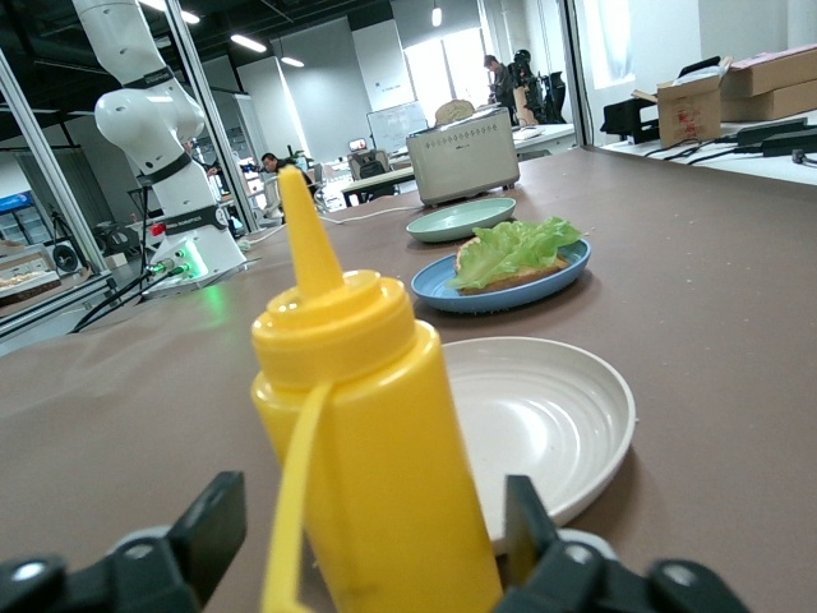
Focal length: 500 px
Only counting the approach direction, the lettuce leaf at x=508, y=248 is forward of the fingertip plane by 15.2 inches.
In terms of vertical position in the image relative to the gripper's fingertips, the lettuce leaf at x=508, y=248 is further up.
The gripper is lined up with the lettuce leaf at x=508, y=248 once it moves 4.7 inches to the right and 3.2 inches up.
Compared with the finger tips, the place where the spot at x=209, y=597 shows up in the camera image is lower.
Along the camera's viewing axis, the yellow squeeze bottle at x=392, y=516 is 4.2 inches out.
